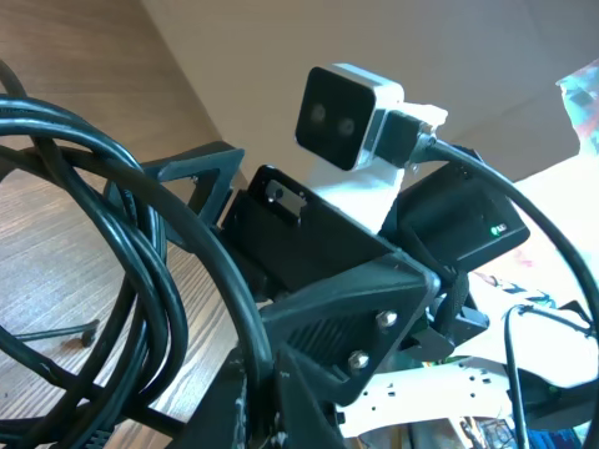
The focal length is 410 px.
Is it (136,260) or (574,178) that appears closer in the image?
(136,260)

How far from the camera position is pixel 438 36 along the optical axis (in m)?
0.820

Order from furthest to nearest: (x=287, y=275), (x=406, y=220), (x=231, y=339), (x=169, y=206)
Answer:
(x=231, y=339), (x=406, y=220), (x=287, y=275), (x=169, y=206)

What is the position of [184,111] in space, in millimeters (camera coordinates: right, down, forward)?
(-243, -237, 830)

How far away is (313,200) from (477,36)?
776 mm

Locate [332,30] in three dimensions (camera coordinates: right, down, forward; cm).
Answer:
(6.6, -40.2, 84.5)

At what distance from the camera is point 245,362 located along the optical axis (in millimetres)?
82

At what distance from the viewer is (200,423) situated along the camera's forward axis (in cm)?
5.9

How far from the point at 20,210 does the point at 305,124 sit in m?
0.350

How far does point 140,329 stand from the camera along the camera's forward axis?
10.6 centimetres

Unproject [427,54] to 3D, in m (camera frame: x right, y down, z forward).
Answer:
(0.253, -0.341, 0.832)

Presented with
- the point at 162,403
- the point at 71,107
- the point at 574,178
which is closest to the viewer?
the point at 162,403

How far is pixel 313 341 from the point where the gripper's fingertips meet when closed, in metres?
0.067

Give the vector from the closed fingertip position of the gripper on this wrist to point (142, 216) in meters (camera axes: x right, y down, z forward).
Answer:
(-0.032, -0.036, 0.009)

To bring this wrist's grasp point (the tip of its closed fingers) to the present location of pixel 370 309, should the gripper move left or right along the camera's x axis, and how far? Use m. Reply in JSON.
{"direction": "right", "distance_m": 0.036}

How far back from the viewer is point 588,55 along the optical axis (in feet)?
2.600

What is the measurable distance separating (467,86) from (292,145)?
0.377 m

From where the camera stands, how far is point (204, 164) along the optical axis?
0.666 feet

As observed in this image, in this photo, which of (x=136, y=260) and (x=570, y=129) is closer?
(x=136, y=260)

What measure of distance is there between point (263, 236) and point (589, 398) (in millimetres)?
391

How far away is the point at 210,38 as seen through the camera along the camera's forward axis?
886 mm

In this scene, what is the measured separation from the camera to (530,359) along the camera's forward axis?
400 mm

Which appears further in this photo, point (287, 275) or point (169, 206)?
point (287, 275)

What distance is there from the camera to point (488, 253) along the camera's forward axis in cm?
24.9

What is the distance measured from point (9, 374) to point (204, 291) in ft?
1.067

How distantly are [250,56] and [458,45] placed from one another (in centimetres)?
42.6

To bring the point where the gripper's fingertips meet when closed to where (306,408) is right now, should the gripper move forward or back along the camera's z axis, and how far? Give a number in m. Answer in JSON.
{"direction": "back", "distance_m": 0.029}
